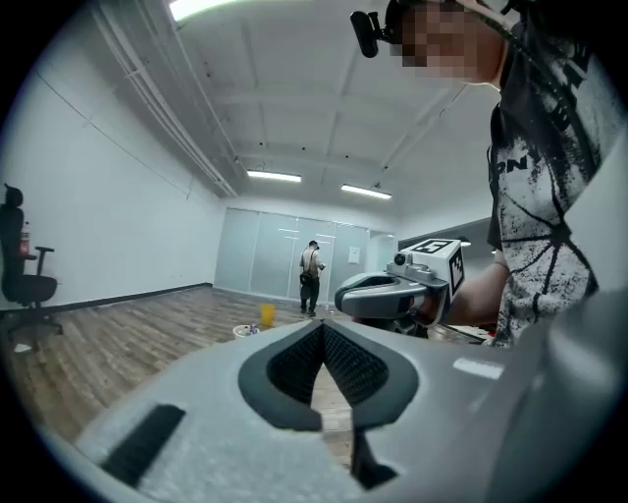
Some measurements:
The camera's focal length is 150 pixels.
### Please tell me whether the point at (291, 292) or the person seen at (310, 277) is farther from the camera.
The point at (291, 292)

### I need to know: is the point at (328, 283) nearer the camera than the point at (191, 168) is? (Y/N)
N

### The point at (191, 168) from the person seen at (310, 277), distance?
12.3 ft

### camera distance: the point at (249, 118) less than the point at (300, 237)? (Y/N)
Y

